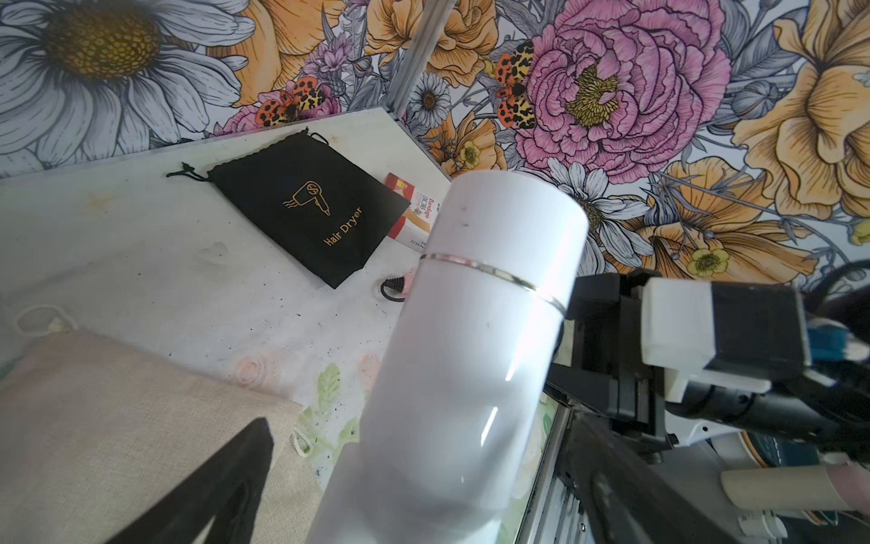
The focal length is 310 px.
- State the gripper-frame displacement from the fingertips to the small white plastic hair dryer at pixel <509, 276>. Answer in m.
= right: 0.03; up: 0.04; forward: 0.02
